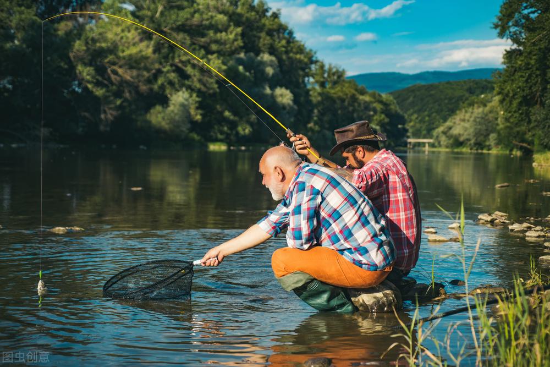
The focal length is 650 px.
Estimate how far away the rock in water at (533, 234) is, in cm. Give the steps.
Endpoints: (525, 233), (545, 235)
True size ≈ 35.0 cm
Apparent size = √((545 − 525)² + (235 − 233)²) = 20 px
Distance = focal length × true size / apparent size = 650 × 35.0 / 20 = 1137.5 cm
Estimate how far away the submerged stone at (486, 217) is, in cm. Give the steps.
Endpoints: (477, 218), (497, 218)
True size ≈ 41.1 cm
Apparent size = 497 − 477 = 20 px
Distance = focal length × true size / apparent size = 650 × 41.1 / 20 = 1335.8 cm
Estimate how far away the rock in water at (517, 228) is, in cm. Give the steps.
Endpoints: (508, 229), (526, 228)
True size ≈ 33.3 cm
Apparent size = √((526 − 508)² + (229 − 228)²) = 18 px
Distance = focal length × true size / apparent size = 650 × 33.3 / 18 = 1202.5 cm
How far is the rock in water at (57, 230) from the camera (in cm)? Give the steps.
Endpoints: (48, 230), (68, 230)
True size ≈ 33.3 cm
Apparent size = 68 − 48 = 20 px
Distance = focal length × true size / apparent size = 650 × 33.3 / 20 = 1082.2 cm
